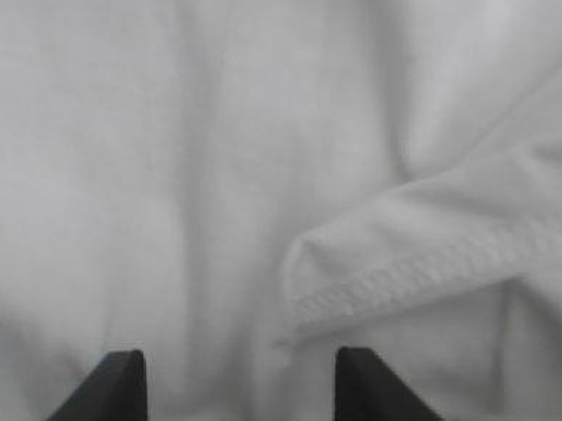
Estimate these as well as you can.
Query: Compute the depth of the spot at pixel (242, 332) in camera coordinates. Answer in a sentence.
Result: The camera is separated from the spot at pixel (242, 332) by 15 cm.
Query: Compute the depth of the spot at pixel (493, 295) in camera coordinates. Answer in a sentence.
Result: The camera is separated from the spot at pixel (493, 295) by 14 cm.
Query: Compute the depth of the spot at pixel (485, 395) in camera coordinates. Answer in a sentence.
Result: The camera is separated from the spot at pixel (485, 395) by 14 cm.
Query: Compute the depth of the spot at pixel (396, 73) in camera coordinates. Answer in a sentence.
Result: The camera is separated from the spot at pixel (396, 73) by 13 cm.
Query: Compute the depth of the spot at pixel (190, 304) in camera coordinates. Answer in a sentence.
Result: The camera is separated from the spot at pixel (190, 304) by 15 cm.
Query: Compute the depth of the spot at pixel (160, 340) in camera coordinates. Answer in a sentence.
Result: The camera is separated from the spot at pixel (160, 340) by 15 cm.
